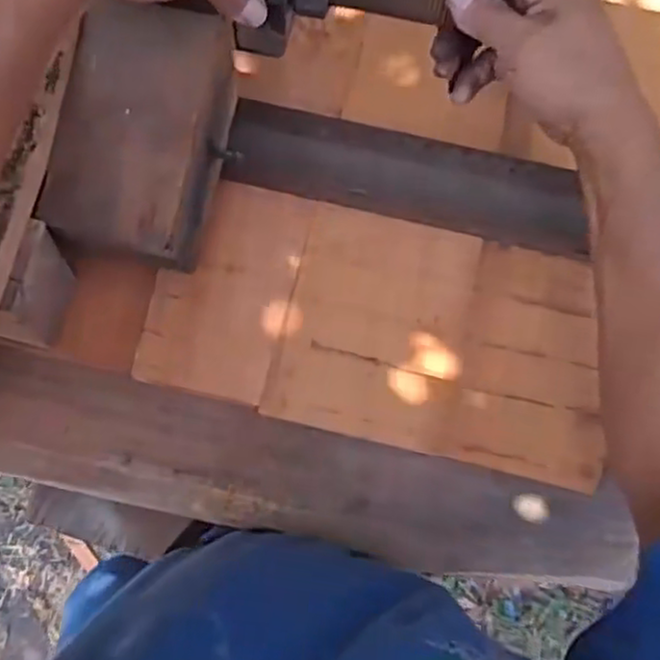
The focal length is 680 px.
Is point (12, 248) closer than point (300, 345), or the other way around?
point (12, 248)

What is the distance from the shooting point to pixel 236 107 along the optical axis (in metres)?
0.486

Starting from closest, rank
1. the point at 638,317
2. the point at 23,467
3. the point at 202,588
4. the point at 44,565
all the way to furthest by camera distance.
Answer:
the point at 202,588 → the point at 638,317 → the point at 23,467 → the point at 44,565

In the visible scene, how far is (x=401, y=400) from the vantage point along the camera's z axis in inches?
19.50

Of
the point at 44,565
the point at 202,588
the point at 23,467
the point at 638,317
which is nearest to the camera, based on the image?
the point at 202,588

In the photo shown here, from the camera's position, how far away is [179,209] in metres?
0.384

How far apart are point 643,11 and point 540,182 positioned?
0.198m

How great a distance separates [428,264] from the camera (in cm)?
51.2

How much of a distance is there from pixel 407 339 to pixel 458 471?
0.103m

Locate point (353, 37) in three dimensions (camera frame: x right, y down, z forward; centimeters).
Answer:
(1.6, -23.4, 55.4)

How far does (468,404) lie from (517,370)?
0.146 ft

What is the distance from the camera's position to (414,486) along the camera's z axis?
1.643 feet

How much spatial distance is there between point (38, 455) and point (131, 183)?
23.4cm

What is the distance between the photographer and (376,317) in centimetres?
50.2

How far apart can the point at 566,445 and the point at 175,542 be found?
1.041 feet

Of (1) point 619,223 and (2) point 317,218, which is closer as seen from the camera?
(1) point 619,223

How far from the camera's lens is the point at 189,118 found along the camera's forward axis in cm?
38.5

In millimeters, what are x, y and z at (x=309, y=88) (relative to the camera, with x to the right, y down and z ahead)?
(-19, -189, 540)

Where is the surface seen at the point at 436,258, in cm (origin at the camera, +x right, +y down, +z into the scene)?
(7.6, -5.2, 51.4)

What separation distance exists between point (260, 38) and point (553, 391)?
1.043ft

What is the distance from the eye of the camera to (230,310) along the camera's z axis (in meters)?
0.503

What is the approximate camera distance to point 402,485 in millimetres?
502

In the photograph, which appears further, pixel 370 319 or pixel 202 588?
pixel 370 319
